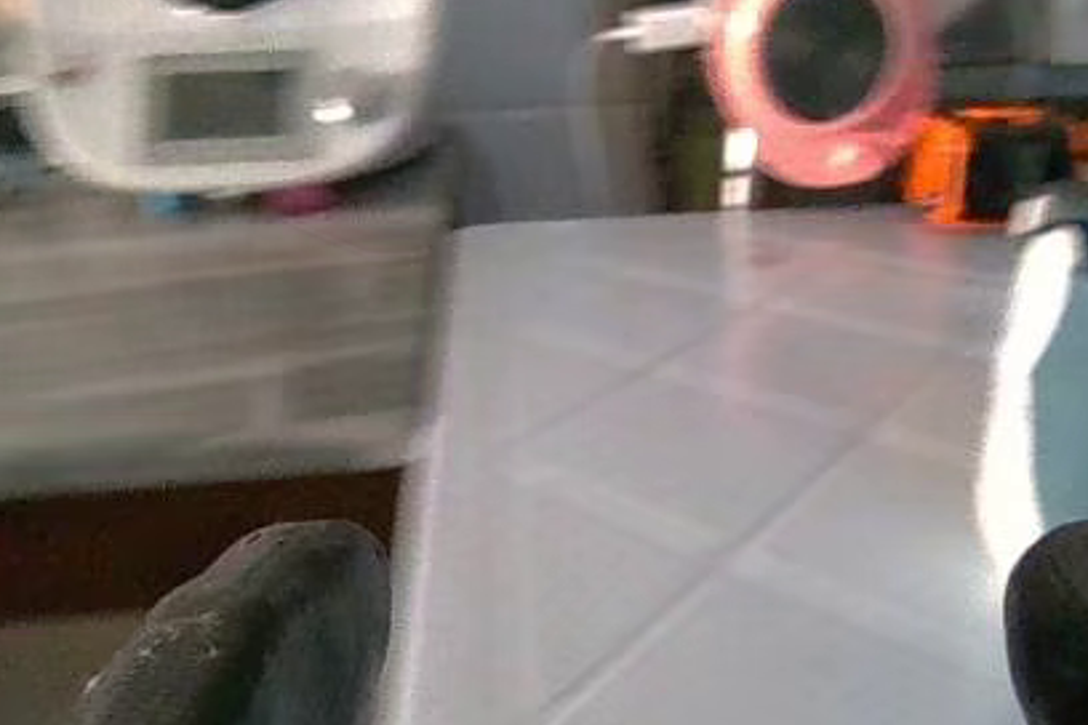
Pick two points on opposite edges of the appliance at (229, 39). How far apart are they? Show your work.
Real size ≈ 28.5 cm
Endpoints: (28, 39), (441, 39)
Size in the image = 441 - 28 = 413 px
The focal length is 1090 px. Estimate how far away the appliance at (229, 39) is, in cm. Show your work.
Depth = focal length × real size / size in the image = 1090 × 28.5 / 413 = 75.2 cm
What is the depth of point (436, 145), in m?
0.885
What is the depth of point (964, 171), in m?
0.632
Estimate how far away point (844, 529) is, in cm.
33.4
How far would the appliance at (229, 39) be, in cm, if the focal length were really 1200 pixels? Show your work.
Depth = focal length × real size / size in the image = 1200 × 28.5 / 413 = 82.8 cm
